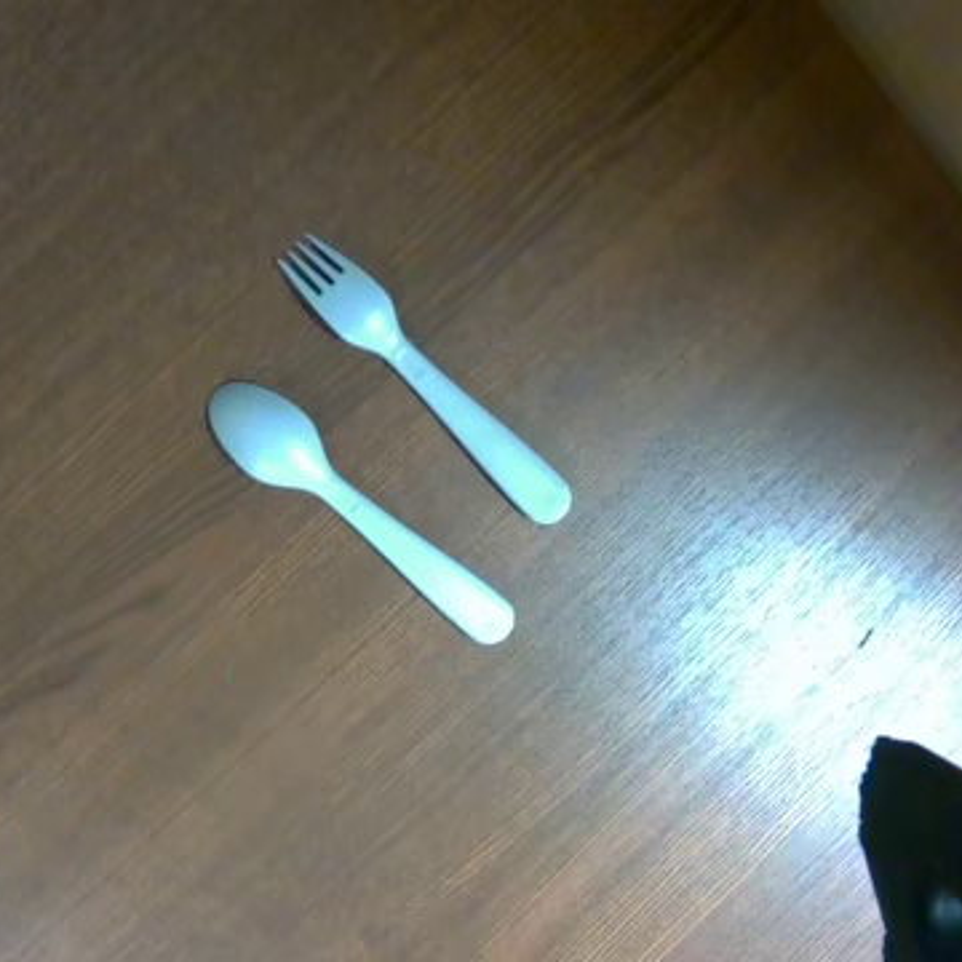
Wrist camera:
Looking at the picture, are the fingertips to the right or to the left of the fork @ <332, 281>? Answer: right
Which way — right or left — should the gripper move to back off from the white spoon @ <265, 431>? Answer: right
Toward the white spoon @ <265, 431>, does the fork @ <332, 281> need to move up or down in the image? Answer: down
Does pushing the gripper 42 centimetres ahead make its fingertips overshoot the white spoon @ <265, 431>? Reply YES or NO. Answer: YES
